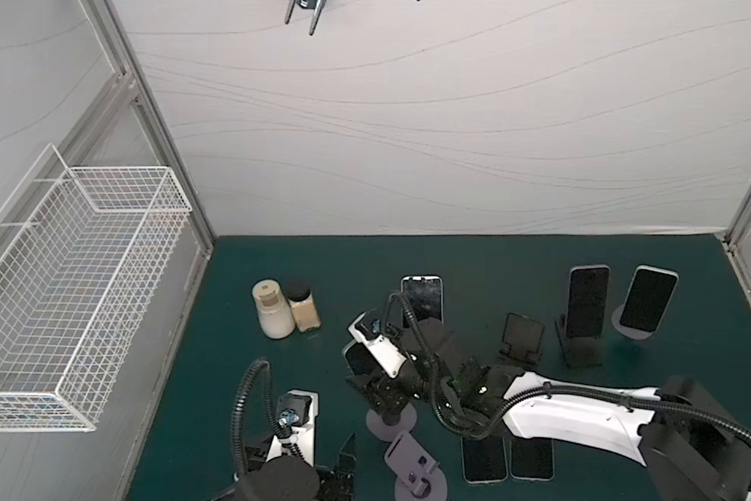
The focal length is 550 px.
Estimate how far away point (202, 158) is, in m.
1.10
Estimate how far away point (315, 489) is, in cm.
52.5
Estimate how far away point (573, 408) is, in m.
0.58
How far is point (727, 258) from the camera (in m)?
1.24
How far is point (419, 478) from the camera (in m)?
0.83
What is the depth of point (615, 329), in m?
1.09
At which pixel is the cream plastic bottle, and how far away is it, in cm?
(277, 322), 105.3 cm
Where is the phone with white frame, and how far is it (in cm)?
(648, 297), 96.4 cm
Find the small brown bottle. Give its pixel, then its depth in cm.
(302, 300), 101.5 cm
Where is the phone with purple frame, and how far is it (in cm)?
(582, 279), 97.4 cm
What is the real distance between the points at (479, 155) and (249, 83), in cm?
44.5
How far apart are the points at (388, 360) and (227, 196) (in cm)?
65.8
